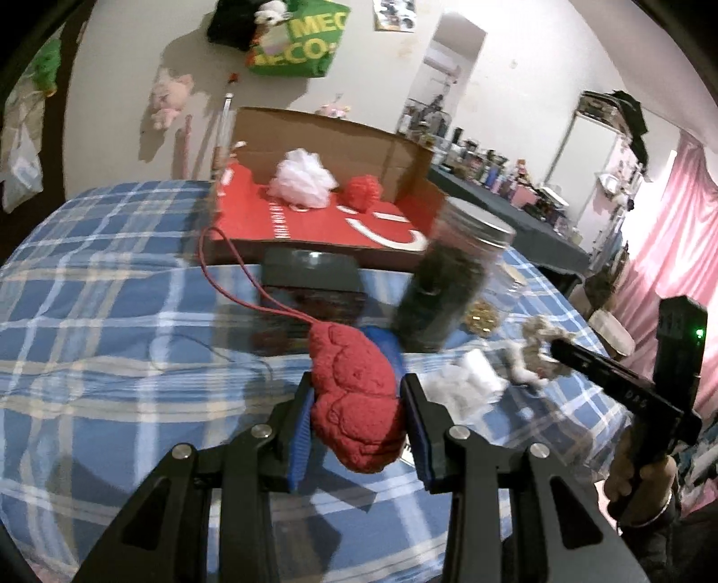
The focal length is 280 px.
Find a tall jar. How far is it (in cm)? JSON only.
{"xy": [470, 239], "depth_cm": 16.9}
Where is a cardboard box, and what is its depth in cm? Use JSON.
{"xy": [382, 237], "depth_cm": 38.5}
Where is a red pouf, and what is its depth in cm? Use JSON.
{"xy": [362, 191], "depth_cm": 41.5}
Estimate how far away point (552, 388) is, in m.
0.255
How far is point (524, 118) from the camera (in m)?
1.205
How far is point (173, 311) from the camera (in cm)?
18.1
